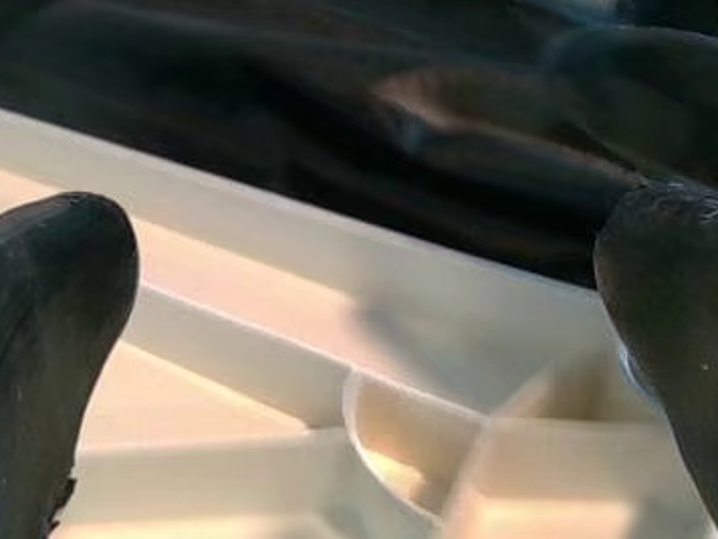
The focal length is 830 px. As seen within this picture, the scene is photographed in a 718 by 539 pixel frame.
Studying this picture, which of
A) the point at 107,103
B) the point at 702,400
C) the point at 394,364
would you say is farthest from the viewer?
the point at 107,103

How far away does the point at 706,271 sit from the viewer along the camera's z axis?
8.4 centimetres

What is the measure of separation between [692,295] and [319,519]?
0.138m

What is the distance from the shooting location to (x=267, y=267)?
10.02 inches

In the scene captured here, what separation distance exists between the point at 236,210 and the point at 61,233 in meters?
0.169

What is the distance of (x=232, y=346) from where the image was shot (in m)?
0.224

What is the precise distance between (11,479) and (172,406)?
157 millimetres

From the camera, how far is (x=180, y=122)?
0.335 meters

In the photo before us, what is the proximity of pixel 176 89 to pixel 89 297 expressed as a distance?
0.286 meters

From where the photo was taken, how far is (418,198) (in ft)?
0.964

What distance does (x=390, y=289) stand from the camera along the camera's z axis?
24.1cm

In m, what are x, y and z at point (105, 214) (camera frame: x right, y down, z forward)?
(-0.030, -0.006, 0.095)

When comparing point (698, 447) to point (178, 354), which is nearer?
point (698, 447)

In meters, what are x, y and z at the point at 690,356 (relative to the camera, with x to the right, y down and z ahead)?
(0.034, 0.009, 0.087)

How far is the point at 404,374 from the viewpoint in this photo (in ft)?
0.740

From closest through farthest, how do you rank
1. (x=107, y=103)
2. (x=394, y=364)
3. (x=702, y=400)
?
(x=702, y=400) < (x=394, y=364) < (x=107, y=103)

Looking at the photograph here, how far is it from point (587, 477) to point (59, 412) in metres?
0.152

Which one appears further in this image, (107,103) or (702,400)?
(107,103)

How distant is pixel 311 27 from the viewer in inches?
15.93

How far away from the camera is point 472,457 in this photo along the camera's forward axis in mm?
204

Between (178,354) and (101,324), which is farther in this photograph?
(178,354)

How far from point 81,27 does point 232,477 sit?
288mm

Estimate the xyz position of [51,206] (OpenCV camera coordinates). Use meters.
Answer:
(-0.034, -0.007, 0.089)
